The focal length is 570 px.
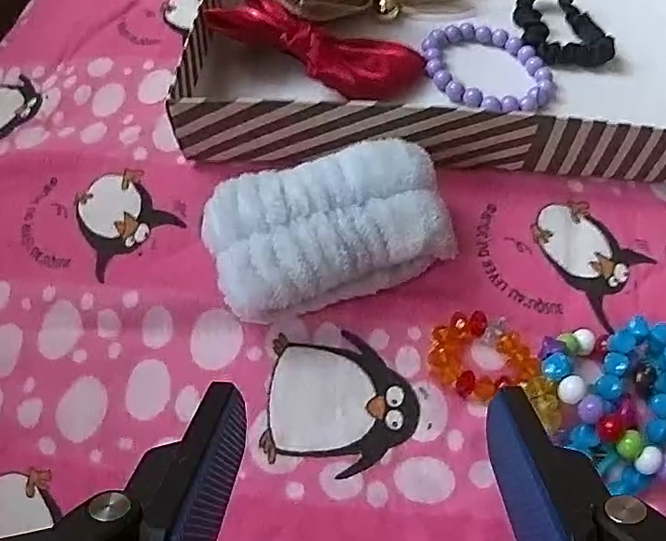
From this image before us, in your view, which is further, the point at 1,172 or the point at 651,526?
the point at 1,172

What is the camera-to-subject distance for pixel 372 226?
183mm

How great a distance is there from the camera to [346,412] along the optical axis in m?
0.186

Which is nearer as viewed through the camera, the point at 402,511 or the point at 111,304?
the point at 402,511

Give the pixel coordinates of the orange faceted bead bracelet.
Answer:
(478, 358)

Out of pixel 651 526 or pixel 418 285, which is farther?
pixel 418 285

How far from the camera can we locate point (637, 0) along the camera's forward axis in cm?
31.5

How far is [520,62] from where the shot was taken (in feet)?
0.895

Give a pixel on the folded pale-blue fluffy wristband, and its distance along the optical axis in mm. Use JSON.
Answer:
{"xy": [329, 227], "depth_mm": 181}

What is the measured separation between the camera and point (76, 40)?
28.5 centimetres

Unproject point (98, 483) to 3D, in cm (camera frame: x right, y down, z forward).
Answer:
(-7.9, 7.1, 17.2)

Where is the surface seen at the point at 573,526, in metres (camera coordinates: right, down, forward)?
(0.035, 0.038, 0.073)

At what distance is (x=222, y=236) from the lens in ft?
0.605

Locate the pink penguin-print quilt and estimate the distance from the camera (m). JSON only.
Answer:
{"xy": [17, 306], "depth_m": 0.205}

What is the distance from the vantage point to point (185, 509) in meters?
0.082

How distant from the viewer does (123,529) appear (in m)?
0.074

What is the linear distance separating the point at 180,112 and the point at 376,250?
9.7cm

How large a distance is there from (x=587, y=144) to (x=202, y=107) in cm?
15.4

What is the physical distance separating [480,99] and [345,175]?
10.1 centimetres

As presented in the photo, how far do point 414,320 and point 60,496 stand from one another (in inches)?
5.52
